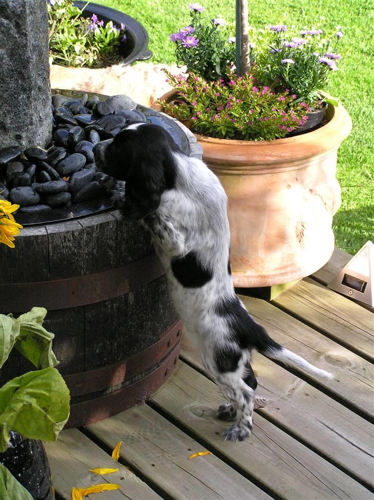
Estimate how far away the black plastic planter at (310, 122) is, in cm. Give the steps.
Endpoints: (325, 102), (293, 136)
Physical span ≈ 26.8 cm
Span in the image = √((325 − 293)² + (136 − 102)²) = 47 px
Focal length ≈ 670 px
Depth = focal length × physical span ÷ span in the image = 670 × 26.8 ÷ 47 = 382.0 cm
